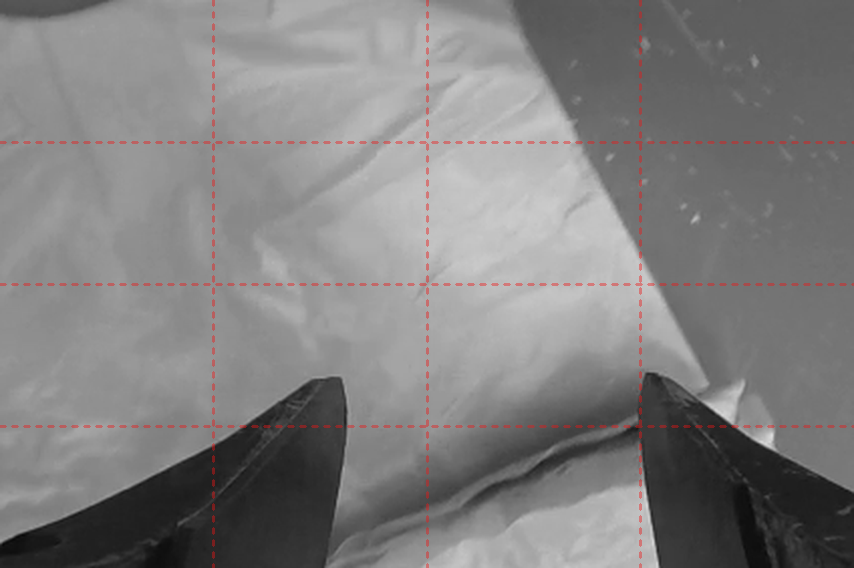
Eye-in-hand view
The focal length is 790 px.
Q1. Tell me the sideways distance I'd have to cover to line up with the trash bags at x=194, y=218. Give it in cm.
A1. 7.8 left

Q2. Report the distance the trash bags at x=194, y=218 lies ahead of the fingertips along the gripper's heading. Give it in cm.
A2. 6.6

